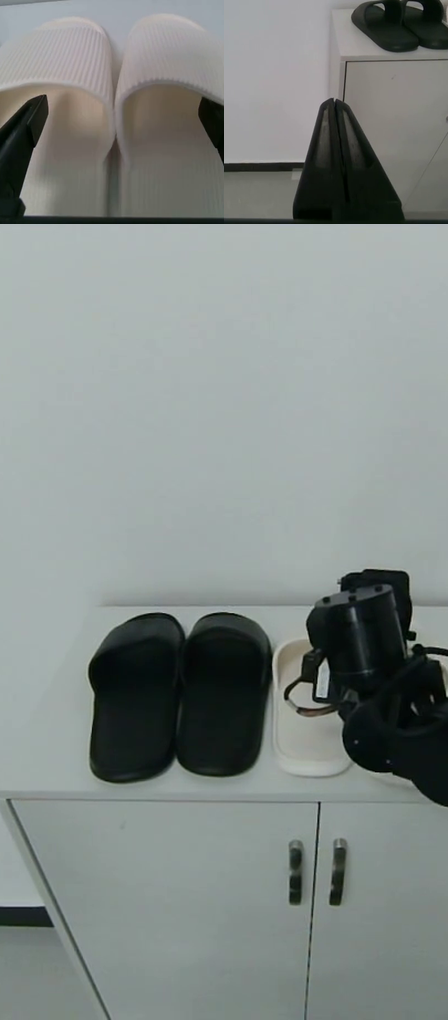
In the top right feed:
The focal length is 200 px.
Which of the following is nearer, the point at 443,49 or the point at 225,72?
the point at 443,49

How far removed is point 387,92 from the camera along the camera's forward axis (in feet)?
1.307

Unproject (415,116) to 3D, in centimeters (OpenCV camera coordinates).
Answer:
(16.9, 1.0, 45.1)

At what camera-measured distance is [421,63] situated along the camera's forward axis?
14.38 inches

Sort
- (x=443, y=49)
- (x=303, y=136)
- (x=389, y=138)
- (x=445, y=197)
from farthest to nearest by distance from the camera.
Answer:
(x=303, y=136) > (x=445, y=197) > (x=389, y=138) > (x=443, y=49)

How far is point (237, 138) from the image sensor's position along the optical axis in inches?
33.62

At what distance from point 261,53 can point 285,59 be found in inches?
2.98

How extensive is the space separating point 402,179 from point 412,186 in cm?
7.0

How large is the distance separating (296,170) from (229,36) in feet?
2.303

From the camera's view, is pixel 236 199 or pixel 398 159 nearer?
pixel 398 159

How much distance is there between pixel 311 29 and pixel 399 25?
0.899ft

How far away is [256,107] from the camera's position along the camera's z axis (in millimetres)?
753

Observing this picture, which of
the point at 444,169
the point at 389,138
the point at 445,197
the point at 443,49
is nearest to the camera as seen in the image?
the point at 443,49

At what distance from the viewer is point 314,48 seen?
2.057 feet

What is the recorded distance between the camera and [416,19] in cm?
44.1

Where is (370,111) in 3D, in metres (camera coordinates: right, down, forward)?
(0.069, -0.002, 0.423)

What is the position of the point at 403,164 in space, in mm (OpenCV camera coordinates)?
(183, 143, 574)

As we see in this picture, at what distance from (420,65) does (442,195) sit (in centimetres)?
55.9

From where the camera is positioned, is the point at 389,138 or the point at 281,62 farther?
the point at 281,62

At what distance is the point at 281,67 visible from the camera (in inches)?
25.83

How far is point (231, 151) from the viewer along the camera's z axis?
35.82 inches

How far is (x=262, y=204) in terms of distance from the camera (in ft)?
2.958

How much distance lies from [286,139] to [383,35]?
652 millimetres
